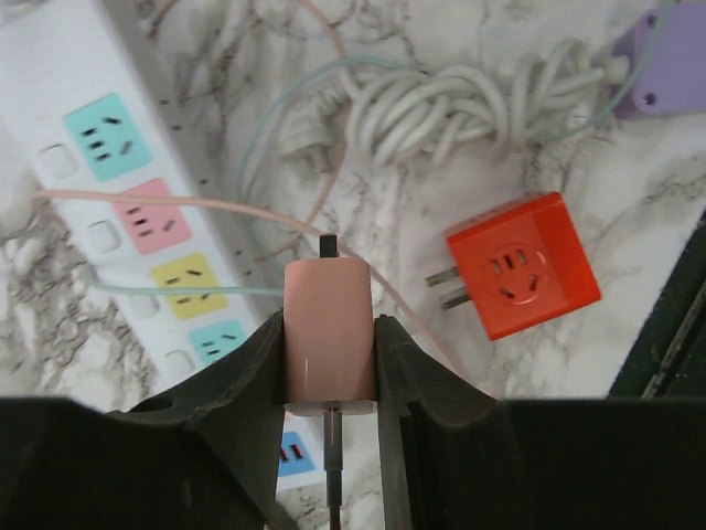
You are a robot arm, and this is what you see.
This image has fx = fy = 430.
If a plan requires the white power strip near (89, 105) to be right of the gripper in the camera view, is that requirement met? No.
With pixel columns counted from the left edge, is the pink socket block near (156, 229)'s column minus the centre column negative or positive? Negative.
